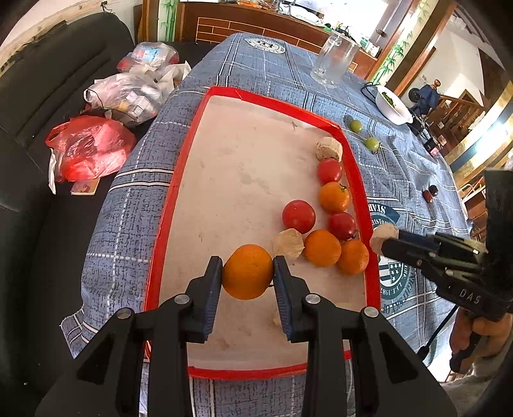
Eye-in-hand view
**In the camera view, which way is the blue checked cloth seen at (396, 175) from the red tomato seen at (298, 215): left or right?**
right

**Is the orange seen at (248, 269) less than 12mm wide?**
no

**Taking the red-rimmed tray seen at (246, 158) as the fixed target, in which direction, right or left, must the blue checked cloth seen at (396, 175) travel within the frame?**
left

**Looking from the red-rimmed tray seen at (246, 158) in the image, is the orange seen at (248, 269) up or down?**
down

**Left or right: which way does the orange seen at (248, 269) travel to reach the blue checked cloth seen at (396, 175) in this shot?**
right

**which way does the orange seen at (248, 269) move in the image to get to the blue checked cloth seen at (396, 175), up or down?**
up

